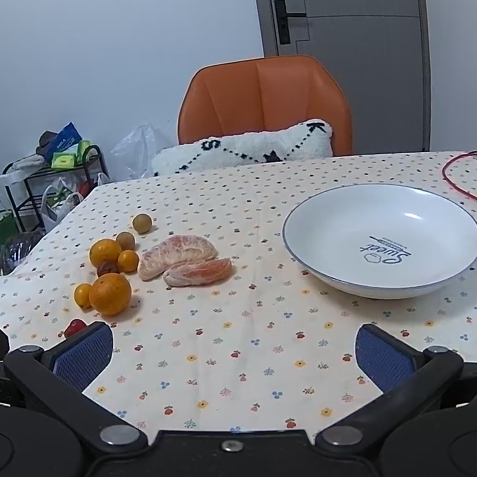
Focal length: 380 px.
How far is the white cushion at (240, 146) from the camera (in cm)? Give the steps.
Physical span ≈ 47.2 cm
Edge pixels: (154, 156), (330, 137)
Span in the image = sqrt((330 - 154)^2 + (156 - 137)^2) = 177 px
Distance = focal length * physical span / span in the image = 380 * 47.2 / 177 = 101.3 cm
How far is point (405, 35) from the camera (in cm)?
165.9
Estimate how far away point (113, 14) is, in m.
1.746
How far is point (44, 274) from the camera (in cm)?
43.7
